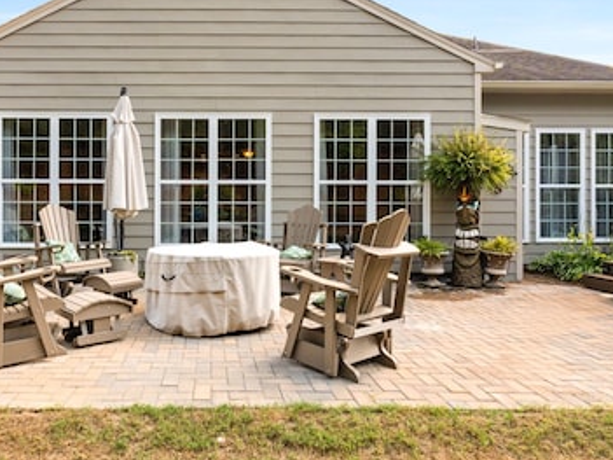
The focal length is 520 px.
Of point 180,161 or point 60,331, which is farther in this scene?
point 180,161

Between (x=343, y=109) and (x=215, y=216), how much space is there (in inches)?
98.2

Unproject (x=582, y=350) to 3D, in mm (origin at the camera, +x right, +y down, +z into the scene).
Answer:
(2253, 993, 4912)

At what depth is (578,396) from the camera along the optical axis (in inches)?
147

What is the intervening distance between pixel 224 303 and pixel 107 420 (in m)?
2.04

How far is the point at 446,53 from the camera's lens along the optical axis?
8078 mm

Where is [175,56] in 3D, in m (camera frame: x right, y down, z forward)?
(-1.96, -2.59, 7.45)

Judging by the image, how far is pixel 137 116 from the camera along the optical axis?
24.3 feet

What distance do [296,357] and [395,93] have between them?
16.9 ft

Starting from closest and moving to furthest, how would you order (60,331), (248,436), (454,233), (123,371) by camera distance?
(248,436) < (123,371) < (60,331) < (454,233)

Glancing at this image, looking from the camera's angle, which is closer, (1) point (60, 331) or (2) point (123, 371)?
(2) point (123, 371)

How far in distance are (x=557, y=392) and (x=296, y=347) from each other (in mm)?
1734

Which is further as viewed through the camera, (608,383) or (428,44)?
(428,44)

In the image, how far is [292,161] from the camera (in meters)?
7.85

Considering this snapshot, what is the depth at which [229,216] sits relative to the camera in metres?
7.78

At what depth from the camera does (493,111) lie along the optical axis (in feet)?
32.7

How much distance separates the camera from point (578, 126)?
33.0ft

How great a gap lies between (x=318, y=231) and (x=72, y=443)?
4911 millimetres

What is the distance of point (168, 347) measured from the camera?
4403 mm

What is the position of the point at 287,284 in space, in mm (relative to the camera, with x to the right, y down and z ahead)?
(-270, 660, 6552)

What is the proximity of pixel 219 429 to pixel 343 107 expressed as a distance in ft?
19.6

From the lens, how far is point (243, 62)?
7.62 meters

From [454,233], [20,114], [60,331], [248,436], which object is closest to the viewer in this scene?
[248,436]
